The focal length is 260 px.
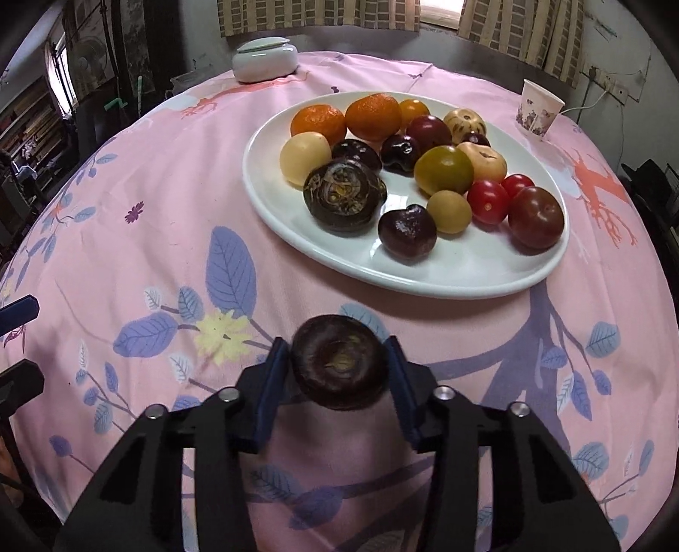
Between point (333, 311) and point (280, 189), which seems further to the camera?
point (280, 189)

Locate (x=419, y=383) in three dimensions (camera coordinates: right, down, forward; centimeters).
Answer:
(2.8, 3.7, 8.4)

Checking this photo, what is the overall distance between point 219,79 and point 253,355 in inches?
24.79

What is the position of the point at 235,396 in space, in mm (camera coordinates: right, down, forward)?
(-34, 39, 74)

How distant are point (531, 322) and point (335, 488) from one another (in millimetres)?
139

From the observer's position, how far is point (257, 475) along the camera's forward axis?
0.09 meters

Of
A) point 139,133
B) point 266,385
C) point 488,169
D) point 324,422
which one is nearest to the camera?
point 266,385

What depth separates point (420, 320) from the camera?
0.13 metres

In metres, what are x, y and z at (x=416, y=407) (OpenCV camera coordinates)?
(0.024, 0.041, 0.072)

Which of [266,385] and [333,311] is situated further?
[333,311]

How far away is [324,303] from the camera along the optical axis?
0.449 ft

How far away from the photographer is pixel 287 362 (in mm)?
113

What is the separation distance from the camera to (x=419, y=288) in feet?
0.35

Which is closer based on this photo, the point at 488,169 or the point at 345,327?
the point at 345,327

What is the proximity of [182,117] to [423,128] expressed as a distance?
1.231 feet

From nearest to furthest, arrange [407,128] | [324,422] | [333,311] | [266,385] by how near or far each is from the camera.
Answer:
[266,385]
[324,422]
[333,311]
[407,128]

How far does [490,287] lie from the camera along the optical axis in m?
0.10

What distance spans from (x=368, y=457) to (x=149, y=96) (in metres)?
1.86

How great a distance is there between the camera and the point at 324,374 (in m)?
0.10

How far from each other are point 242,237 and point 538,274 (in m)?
0.18

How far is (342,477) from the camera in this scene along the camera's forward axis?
0.297 ft

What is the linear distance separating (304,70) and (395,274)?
1.631ft

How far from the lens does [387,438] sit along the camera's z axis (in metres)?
0.10
